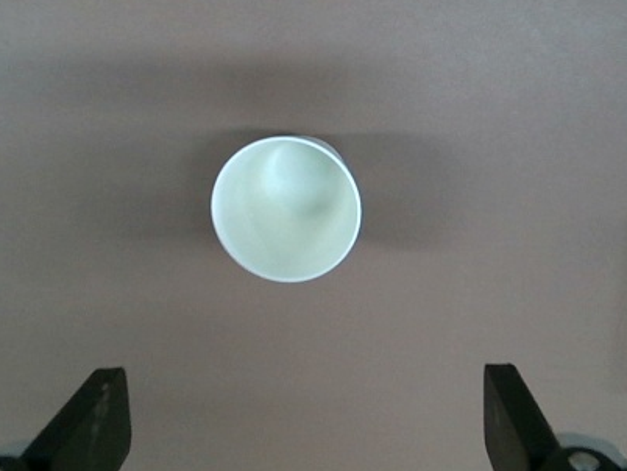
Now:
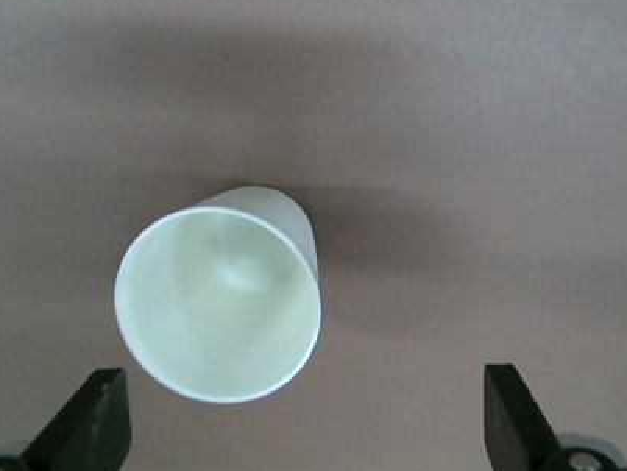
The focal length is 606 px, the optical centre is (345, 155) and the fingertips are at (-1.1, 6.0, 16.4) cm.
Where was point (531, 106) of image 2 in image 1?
[507, 61]
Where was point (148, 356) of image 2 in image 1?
[236, 254]
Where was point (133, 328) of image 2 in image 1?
[226, 237]
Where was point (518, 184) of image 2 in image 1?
[500, 122]
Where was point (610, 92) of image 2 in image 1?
[567, 47]
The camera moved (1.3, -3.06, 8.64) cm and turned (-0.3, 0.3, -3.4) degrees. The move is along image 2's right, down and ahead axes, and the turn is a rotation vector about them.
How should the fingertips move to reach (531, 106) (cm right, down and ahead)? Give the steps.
Same point in image 1: (507, 61)
Lens distortion: small
Without the rotation = (507, 61) rotated by (0.3, -0.3, 3.4) degrees = (509, 68)
Disparity in y = 68 - 106 = -38 px
Pixels from centre = 68 - 155 = -87 px
Depth = (focal length * move down - pixels from centre * move ahead) / disparity = (606 * (-3.06) - (-87) * 8.64) / (-38) = (-1854.36 - (-751.68)) / (-38) = -1102.68 / (-38) = 29.0 cm
Right of the camera = (x - centre x) * depth / focal length = (531 - 345) * 29.0 / 606 = 8.9 cm
Down from the camera = (y - centre y) * depth / focal length = (106 - 155) * 29.0 / 606 = -2.3 cm
From the fingertips = (right, down, depth) - fingertips = (8.9, -2.3, 29.0) - (-1.1, 6.0, 16.4) = (10.0, -8.3, 12.6) cm
Between the fingers? no
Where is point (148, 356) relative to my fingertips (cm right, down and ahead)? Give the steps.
Same point in image 1: (236, 254)
Lens distortion: small
Without the rotation = (236, 254) rotated by (0.3, -0.3, 3.4) degrees = (227, 244)
Disparity in y = 244 - 356 = -112 px
Pixels from centre = 244 - 155 = 89 px
Depth = (focal length * move down - pixels from centre * move ahead) / disparity = (606 * (-3.06) - 89 * 8.64) / (-112) = (-1854.36 - 768.96) / (-112) = -2623.32 / (-112) = 23.4 cm
Right of the camera = (x - centre x) * depth / focal length = (148 - 345) * 23.4 / 606 = -7.6 cm
Down from the camera = (y - centre y) * depth / focal length = (356 - 155) * 23.4 / 606 = 7.8 cm
From the fingertips = (right, down, depth) - fingertips = (-7.6, 7.8, 23.4) - (-1.1, 6.0, 16.4) = (-6.5, 1.8, 7.0) cm
Between the fingers? no
